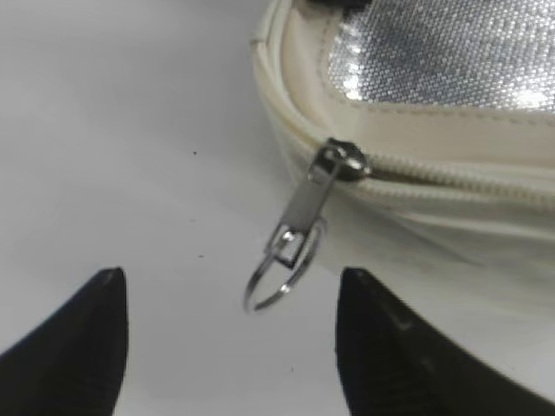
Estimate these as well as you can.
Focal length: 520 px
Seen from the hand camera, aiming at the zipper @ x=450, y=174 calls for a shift up.
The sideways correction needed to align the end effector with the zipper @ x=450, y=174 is 4.3 centimetres to the right.
